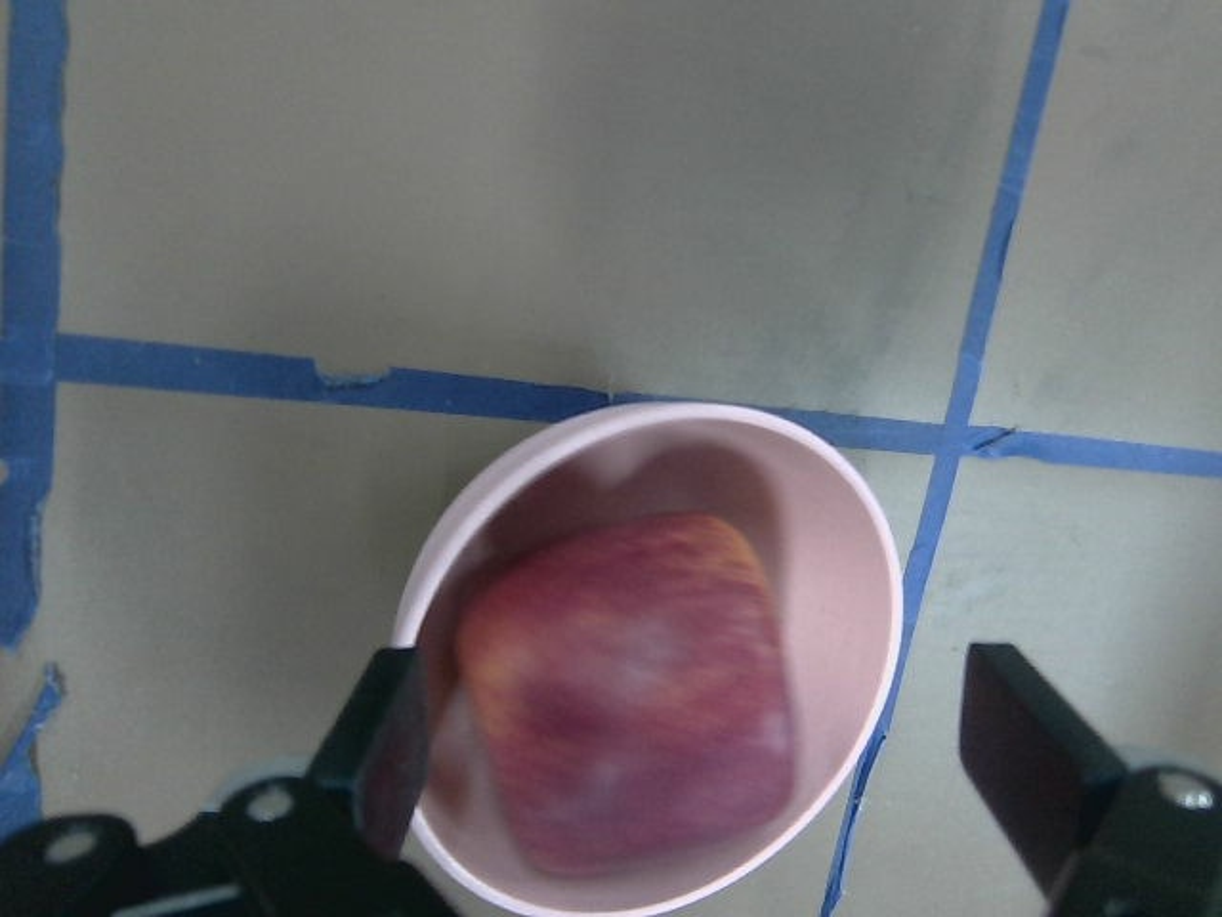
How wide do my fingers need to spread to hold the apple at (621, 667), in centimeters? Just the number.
6.5
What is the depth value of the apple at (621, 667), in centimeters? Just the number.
17.9
